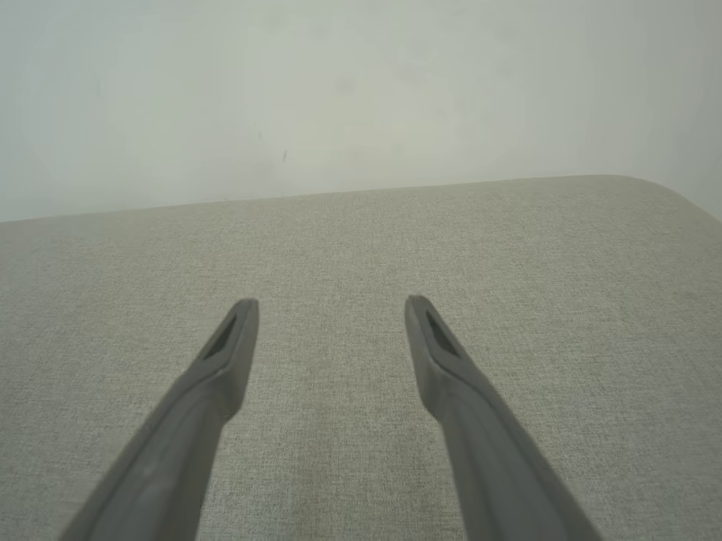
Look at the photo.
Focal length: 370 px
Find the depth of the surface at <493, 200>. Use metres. 0.397 metres.
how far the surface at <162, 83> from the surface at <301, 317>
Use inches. 19.4 inches.
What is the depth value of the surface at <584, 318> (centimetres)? 24.6 centimetres.
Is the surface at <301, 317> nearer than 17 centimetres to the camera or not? No.
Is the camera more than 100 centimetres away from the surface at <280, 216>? No.
